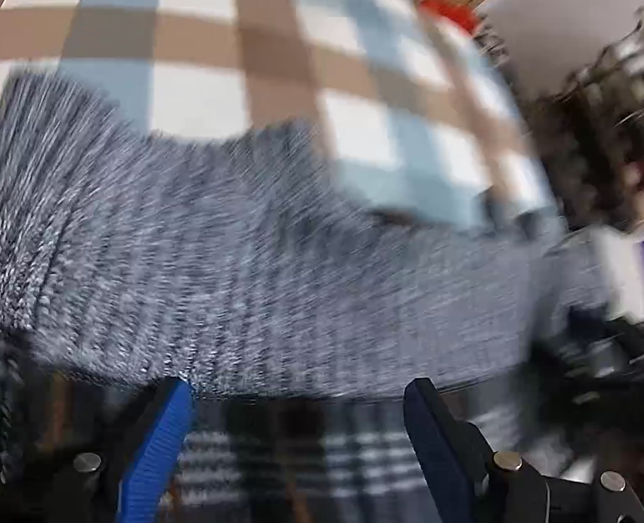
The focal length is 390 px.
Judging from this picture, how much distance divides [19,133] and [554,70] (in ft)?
6.934

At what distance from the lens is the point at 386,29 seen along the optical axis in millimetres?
335

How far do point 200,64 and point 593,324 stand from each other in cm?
36.2

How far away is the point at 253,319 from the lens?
0.137 metres

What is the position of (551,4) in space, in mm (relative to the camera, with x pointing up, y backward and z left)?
(1373, -1446, -1235)

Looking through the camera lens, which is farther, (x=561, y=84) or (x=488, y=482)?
(x=561, y=84)

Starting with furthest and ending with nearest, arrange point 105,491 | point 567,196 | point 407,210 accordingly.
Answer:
1. point 567,196
2. point 407,210
3. point 105,491

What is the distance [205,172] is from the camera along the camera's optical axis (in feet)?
0.495

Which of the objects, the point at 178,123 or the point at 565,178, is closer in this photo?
the point at 178,123

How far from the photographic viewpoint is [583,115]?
1.264 meters

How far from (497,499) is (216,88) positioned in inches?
8.67

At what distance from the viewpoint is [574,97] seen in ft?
4.231

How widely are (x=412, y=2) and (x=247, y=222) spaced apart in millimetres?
434

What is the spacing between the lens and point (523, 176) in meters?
0.380

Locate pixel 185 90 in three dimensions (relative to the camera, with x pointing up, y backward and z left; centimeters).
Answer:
(9.4, -18.6, 7.2)

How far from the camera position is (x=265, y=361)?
0.135 metres

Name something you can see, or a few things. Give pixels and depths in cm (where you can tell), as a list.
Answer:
- grey ribbed knit hem band [202,260]
- large plaid jacket [297,486]
- checked bed cover [195,38]: 20.3 cm

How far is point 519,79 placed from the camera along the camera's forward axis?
65.88 inches
